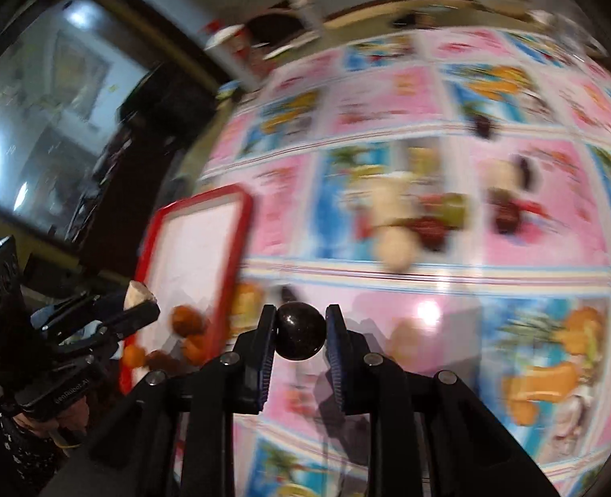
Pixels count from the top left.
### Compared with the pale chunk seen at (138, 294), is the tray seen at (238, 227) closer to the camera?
no

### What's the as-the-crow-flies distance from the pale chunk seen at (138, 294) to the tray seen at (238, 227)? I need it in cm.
Just about 11.6 cm.

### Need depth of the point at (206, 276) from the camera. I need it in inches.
The point at (206, 276) sits about 10.6 in away.

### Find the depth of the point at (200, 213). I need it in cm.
Roughly 32.2 cm.

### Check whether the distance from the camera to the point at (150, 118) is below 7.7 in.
no

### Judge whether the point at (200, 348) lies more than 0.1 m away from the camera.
yes

